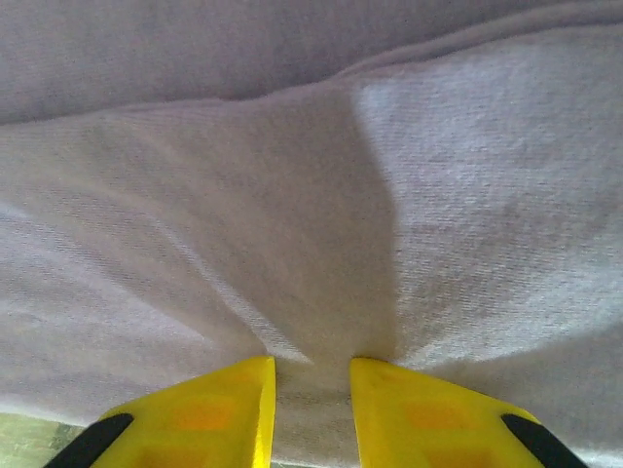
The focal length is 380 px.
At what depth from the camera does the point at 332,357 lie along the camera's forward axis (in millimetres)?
90

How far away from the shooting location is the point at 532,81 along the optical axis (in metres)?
0.05

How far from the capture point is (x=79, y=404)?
133 millimetres

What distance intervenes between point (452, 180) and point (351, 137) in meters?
0.02

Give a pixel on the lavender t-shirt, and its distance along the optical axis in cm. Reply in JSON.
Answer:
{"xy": [292, 214], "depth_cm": 7.2}

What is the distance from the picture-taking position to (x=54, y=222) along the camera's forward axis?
3.53 inches

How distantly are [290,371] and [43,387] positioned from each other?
10.1cm

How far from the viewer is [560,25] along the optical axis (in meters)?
0.05

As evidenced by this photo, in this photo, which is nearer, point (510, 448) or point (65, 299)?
point (510, 448)

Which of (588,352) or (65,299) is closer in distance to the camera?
(588,352)

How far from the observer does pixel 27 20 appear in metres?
0.06

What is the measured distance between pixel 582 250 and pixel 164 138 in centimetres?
7.5

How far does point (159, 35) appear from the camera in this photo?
6.0 centimetres

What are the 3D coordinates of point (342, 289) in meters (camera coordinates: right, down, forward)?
(0.005, 0.012, 0.078)

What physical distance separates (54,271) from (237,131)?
71 millimetres

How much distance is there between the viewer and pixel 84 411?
0.13m

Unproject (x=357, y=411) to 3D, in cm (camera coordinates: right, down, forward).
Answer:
(1.0, 4.1, 8.5)
